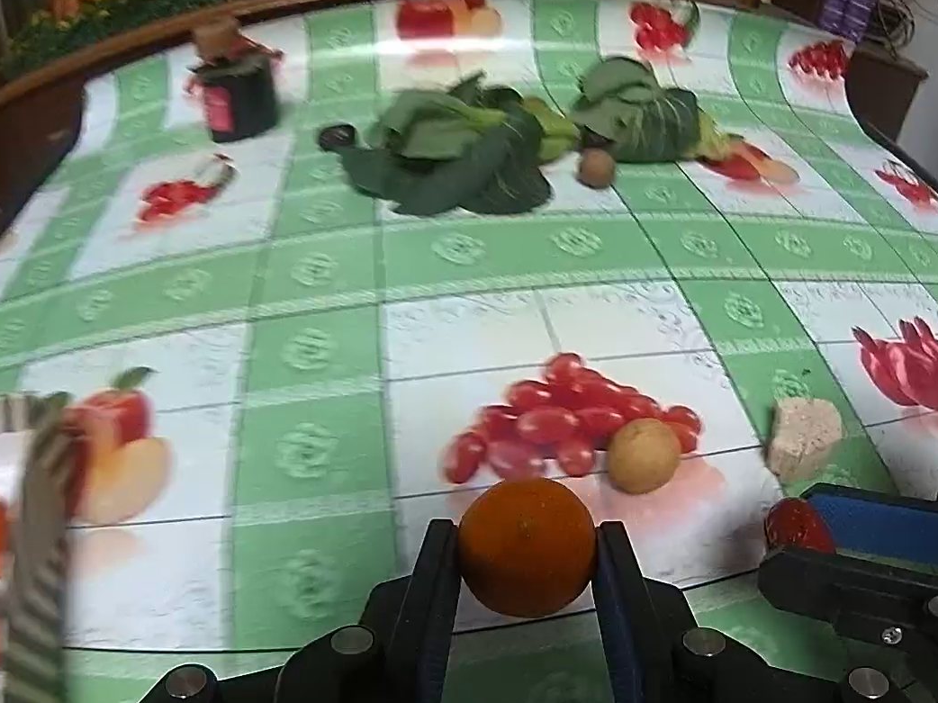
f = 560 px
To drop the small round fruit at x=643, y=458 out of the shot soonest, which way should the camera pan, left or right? left
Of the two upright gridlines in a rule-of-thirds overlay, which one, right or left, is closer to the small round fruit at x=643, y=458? right
